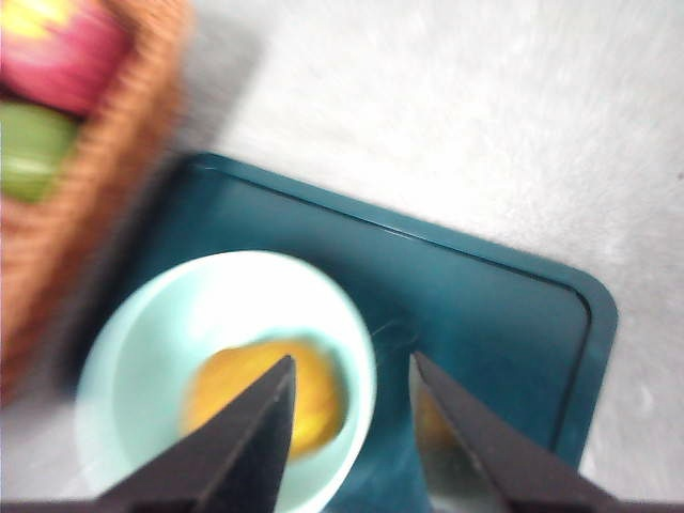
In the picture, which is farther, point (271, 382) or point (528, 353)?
point (528, 353)

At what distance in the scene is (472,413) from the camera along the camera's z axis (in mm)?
90

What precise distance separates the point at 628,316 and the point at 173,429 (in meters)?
0.231

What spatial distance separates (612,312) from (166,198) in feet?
0.846

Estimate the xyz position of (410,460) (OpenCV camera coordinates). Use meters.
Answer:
(0.029, 0.099, 0.233)

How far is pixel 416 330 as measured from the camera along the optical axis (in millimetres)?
252

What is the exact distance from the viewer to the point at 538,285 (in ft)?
0.821

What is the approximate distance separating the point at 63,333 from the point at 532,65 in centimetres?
32.3

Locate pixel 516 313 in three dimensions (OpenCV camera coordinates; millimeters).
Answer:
(85, 30, 247)

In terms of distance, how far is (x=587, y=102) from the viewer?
0.937ft

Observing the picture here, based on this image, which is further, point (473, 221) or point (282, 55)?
point (282, 55)

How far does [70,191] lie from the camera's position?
0.778 ft

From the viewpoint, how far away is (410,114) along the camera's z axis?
0.299 m

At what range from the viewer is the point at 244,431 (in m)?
0.084

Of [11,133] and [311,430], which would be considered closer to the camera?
[311,430]

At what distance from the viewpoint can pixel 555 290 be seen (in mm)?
248

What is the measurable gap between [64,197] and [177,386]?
0.108m

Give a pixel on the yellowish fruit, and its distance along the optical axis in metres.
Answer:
(317,397), 0.215 metres
